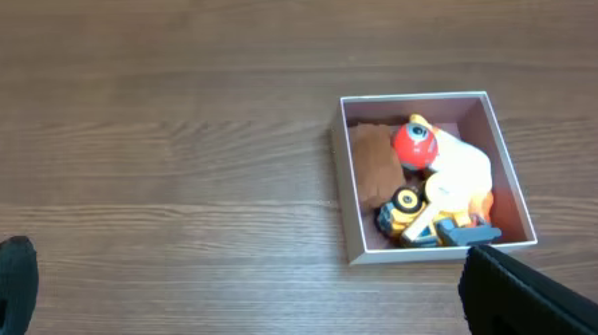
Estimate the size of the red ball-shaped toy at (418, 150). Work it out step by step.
True size ~ 5.7 cm
Opposite edges: (405, 124), (426, 166)
Size in pixels = sqrt((426 - 405)**2 + (166 - 124)**2) = 47 px
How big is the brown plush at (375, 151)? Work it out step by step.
True size ~ 9.8 cm
Opposite edges: (371, 124), (383, 202)
Size in pixels = sqrt((383 - 371)**2 + (202 - 124)**2) = 79 px
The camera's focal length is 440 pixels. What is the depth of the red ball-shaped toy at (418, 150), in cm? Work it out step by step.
Distance from the camera = focal length * true size / size in pixels = 440 * 5.7 / 47 = 53.4 cm
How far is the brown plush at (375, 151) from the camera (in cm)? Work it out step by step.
Distance from the camera = focal length * true size / size in pixels = 440 * 9.8 / 79 = 54.6 cm
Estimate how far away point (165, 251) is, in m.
0.55
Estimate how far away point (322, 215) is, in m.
0.58
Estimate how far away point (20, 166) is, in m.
0.61
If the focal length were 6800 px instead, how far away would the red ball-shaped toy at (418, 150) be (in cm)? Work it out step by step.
Distance from the camera = focal length * true size / size in pixels = 6800 * 5.7 / 47 = 824.7 cm
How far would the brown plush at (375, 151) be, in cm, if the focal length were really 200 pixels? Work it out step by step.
Distance from the camera = focal length * true size / size in pixels = 200 * 9.8 / 79 = 24.8 cm
